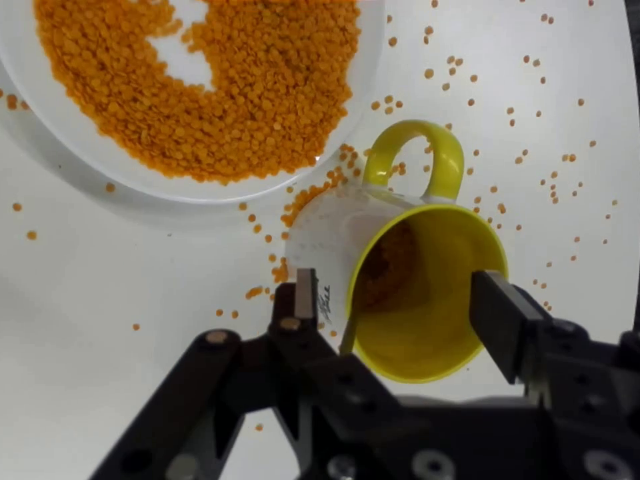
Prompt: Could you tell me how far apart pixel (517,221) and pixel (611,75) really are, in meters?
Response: 0.126 meters

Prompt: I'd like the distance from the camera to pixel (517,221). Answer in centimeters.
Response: 33.4 centimeters

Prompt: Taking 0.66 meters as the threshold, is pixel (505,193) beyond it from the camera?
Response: nope

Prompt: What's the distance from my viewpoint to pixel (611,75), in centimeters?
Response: 33.8 centimeters

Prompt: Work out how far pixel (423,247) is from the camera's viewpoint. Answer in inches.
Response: 10.1 inches

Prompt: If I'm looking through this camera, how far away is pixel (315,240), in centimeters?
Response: 23.2 centimeters

